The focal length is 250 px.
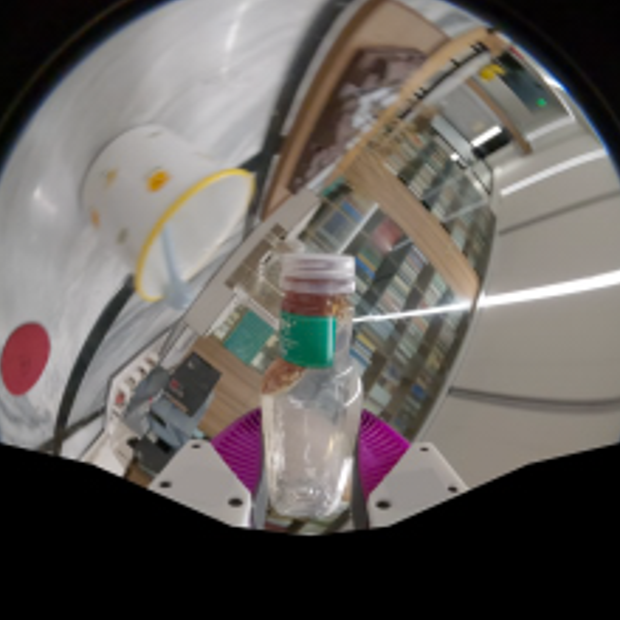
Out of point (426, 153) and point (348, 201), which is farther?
point (426, 153)

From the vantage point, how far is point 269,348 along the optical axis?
215.9 cm

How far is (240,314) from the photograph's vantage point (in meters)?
2.123

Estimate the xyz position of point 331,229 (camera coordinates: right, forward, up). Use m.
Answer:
(0.222, 2.495, 0.845)

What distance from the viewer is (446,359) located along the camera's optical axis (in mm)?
2819

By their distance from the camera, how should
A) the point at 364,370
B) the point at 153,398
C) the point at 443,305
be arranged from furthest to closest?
the point at 443,305, the point at 364,370, the point at 153,398

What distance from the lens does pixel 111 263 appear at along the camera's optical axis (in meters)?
0.181

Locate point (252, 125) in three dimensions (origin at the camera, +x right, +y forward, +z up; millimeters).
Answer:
(-67, 221, 216)

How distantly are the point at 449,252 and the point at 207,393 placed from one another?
351.6 cm

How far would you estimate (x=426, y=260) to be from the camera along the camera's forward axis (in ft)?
9.367

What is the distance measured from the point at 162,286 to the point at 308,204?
2.067 ft

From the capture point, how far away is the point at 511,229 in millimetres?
3167

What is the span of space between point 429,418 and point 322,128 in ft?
10.320

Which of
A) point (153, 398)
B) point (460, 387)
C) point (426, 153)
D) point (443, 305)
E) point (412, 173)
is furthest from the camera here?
point (426, 153)

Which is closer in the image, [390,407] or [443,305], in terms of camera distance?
[390,407]

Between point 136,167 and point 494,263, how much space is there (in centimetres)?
456.4

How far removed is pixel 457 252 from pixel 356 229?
1761 millimetres

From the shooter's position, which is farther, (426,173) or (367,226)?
(426,173)

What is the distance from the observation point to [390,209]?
276.5cm

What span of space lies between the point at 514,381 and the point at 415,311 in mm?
1502

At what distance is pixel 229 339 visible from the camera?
6.770ft

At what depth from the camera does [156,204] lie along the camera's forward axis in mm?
89

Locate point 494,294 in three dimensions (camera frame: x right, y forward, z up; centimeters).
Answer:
(277.4, 292.4, 24.0)
